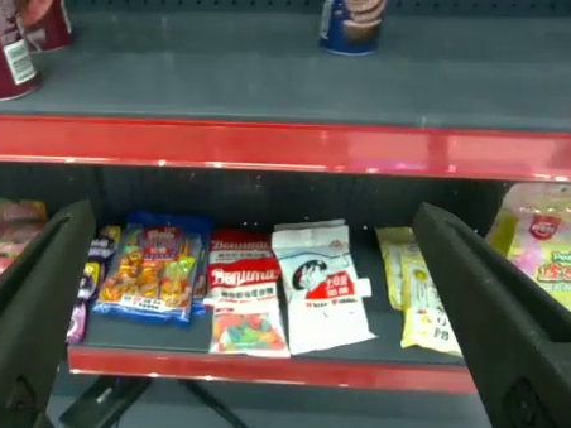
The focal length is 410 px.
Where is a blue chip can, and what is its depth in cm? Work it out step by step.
Pixel: (359, 23)
Endpoints: (321, 27), (380, 27)
Apparent size = 380 - 321 = 59 px
Actual size ~ 6.3 cm
Depth = focal length * actual size / apparent size = 410 * 6.3 / 59 = 43.8 cm
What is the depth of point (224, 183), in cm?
77.1
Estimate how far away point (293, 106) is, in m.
0.363
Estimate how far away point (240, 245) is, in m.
0.766
